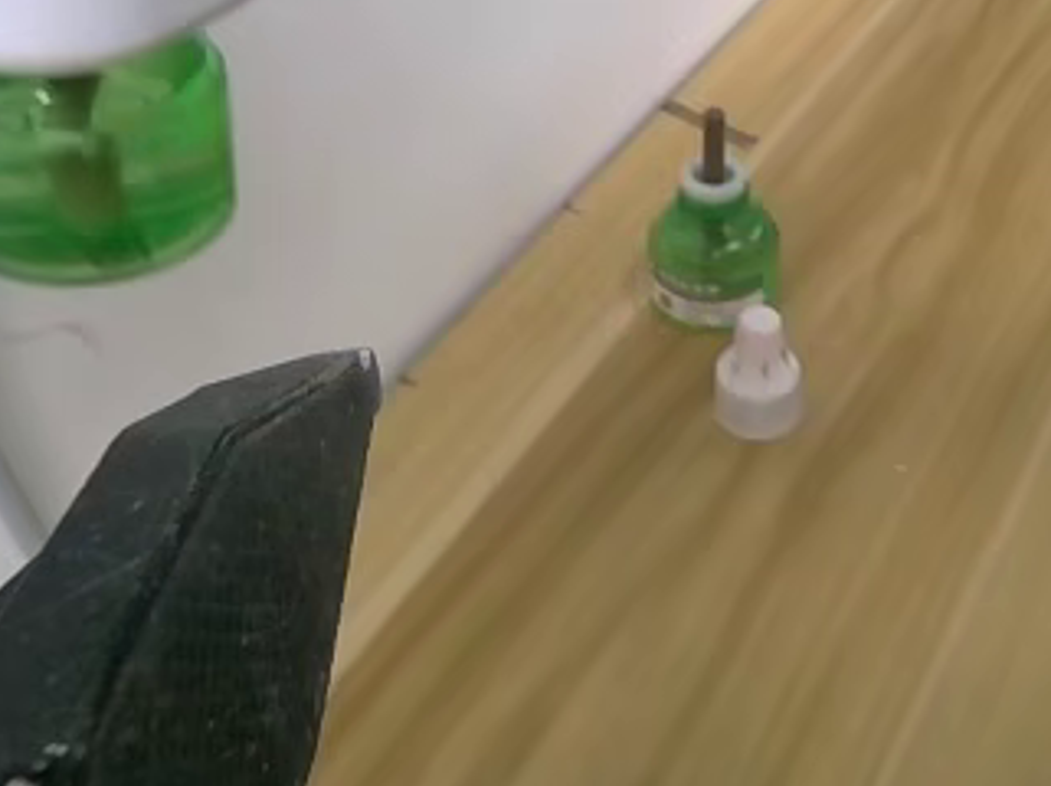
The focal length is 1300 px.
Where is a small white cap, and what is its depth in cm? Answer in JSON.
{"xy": [751, 374], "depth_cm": 39.2}
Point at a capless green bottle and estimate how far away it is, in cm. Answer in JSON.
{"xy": [702, 250], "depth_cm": 42.2}
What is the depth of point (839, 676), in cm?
33.2
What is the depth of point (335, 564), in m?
0.09
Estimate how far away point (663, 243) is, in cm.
42.8
